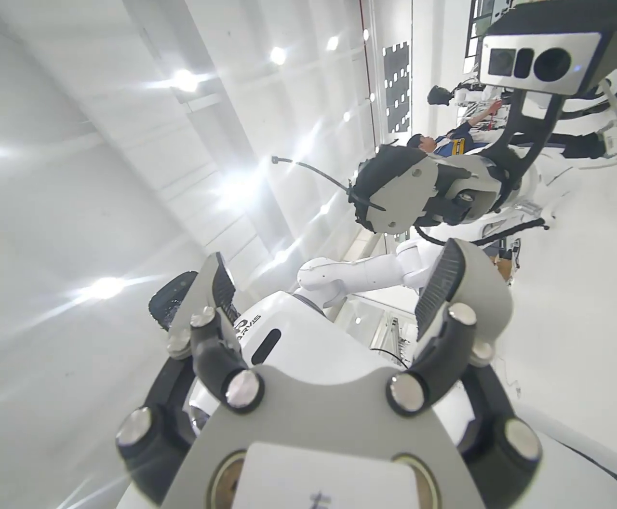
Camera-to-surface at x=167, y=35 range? About 3.23 metres.
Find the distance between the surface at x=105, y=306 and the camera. I'd say 3.10 metres.
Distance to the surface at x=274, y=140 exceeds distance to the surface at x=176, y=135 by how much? It's 1.34 metres farther away.
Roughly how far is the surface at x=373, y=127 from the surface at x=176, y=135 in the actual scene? Around 5.91 metres.
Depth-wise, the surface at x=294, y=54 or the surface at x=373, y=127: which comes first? The surface at x=294, y=54 sits closer.
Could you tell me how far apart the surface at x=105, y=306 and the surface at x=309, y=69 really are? 5.98 metres or so.
